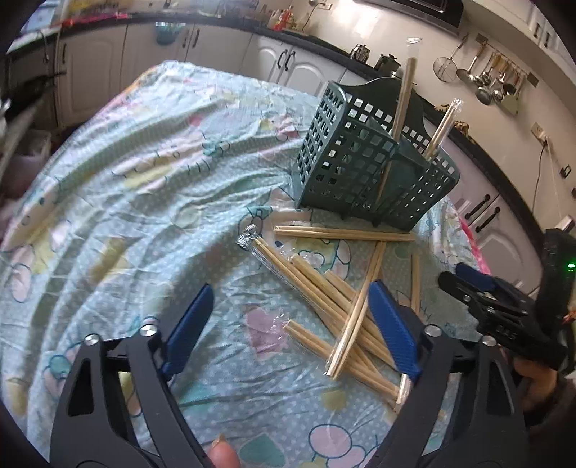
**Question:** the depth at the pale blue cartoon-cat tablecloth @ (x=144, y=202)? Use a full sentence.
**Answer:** The camera is separated from the pale blue cartoon-cat tablecloth @ (x=144, y=202) by 16.0 cm.

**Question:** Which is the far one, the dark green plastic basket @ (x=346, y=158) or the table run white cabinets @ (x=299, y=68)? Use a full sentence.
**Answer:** Of the dark green plastic basket @ (x=346, y=158) and the table run white cabinets @ (x=299, y=68), the camera is farther from the table run white cabinets.

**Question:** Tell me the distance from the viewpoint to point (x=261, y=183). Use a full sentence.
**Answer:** From the lens, point (x=261, y=183) is about 22.9 cm away.

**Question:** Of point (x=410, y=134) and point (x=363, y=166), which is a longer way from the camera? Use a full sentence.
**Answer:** Measured from the camera, the farther of point (x=410, y=134) and point (x=363, y=166) is point (x=410, y=134).

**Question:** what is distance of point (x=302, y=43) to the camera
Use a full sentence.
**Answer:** The estimated depth of point (x=302, y=43) from the camera is 82.7 cm.

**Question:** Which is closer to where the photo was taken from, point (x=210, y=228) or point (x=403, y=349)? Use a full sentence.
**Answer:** Weighing point (x=210, y=228) against point (x=403, y=349) for camera distance, the nearer is point (x=403, y=349).

